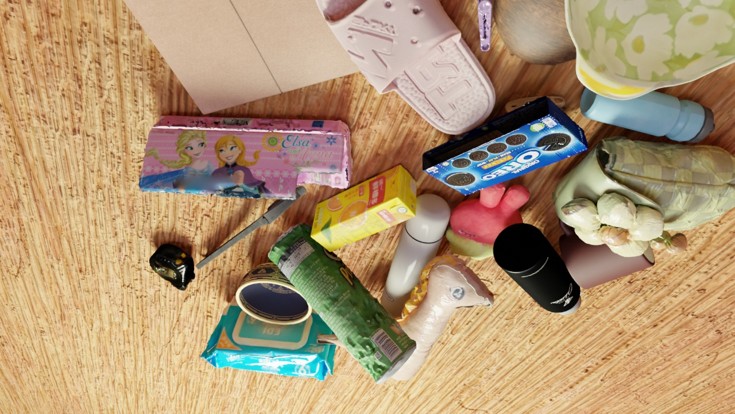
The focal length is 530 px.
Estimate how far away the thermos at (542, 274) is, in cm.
68.1
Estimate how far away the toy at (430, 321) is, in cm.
71.7
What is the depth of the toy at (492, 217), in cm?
64.8
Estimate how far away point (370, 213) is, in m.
0.628
